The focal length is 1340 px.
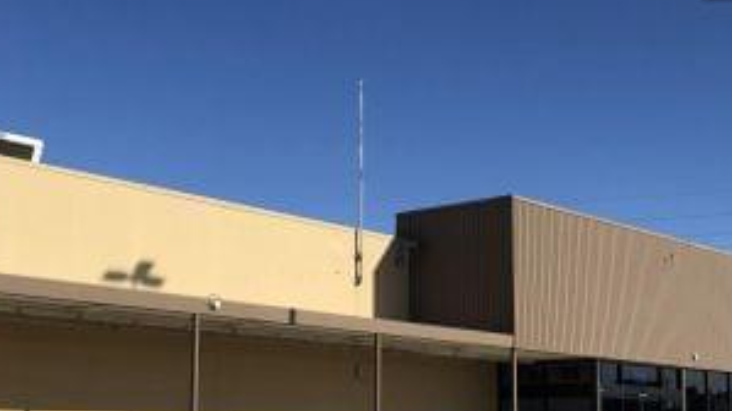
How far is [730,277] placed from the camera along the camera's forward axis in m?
42.2

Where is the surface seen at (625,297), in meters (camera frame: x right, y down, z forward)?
(7.02, 2.48, 36.54)

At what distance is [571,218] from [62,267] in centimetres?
1475

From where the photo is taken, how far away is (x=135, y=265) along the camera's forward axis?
26830 mm

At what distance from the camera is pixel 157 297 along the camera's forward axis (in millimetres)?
23238

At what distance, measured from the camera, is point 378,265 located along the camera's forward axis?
33.3 metres

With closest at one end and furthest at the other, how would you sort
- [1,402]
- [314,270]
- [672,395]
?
[1,402]
[314,270]
[672,395]

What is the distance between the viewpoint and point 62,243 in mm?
25370

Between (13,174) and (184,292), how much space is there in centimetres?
476

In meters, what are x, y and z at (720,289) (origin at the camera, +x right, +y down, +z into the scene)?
(10.86, 2.58, 41.33)

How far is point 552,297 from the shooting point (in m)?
33.5

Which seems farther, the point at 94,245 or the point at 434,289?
the point at 434,289

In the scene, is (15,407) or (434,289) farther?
(434,289)

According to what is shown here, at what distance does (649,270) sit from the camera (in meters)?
38.0

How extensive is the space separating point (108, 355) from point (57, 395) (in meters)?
1.43

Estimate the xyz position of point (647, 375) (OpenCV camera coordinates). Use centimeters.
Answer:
(775, 468, 3722)

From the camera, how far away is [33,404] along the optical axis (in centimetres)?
2429

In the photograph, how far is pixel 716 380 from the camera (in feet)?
133

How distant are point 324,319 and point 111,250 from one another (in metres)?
4.40

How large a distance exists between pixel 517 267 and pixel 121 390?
35.2 feet

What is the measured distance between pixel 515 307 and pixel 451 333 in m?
3.09

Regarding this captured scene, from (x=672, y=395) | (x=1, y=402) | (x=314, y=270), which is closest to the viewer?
(x=1, y=402)
